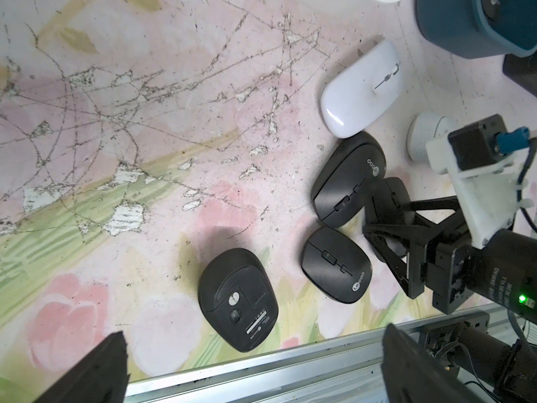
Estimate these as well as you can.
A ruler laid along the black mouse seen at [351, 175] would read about 4 in.
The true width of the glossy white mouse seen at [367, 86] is 2 in.
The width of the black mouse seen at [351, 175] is 2 in.
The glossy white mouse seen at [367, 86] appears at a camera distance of 10 in.
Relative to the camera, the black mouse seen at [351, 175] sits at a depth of 10 in.
